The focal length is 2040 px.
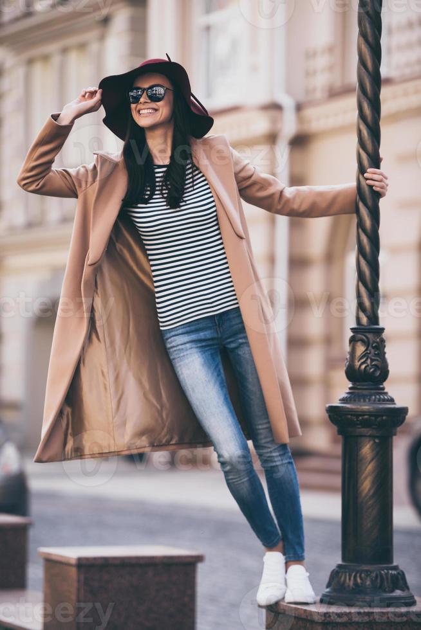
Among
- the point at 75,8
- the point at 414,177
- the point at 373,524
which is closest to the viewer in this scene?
the point at 373,524

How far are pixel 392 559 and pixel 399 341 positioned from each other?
17.0m

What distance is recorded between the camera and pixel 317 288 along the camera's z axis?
88.4 ft

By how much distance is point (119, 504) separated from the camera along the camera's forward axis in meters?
22.2

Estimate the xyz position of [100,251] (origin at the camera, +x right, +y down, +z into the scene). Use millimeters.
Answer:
(-417, -241, 7746)

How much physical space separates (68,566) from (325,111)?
18645 millimetres

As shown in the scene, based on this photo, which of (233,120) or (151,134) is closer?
(151,134)

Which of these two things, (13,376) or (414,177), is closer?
(414,177)

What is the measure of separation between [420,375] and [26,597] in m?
14.6

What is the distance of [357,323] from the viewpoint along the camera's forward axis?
7507 millimetres

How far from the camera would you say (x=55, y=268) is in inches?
1418

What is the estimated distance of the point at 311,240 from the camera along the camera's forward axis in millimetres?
27190

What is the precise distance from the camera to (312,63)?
27.4 metres

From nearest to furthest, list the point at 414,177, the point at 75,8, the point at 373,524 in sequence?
the point at 373,524, the point at 414,177, the point at 75,8

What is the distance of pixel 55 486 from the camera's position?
26.6m

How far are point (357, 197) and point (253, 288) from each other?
1.82 feet

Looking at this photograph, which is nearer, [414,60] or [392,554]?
[392,554]

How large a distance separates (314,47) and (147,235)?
19.8 meters

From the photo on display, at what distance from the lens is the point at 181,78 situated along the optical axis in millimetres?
7787

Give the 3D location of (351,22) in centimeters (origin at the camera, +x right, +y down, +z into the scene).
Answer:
(184, -383, 2667)

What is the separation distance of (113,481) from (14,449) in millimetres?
11217

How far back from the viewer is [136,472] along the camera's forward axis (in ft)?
98.7

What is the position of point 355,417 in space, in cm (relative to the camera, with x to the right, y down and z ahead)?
(52, 37, 732)
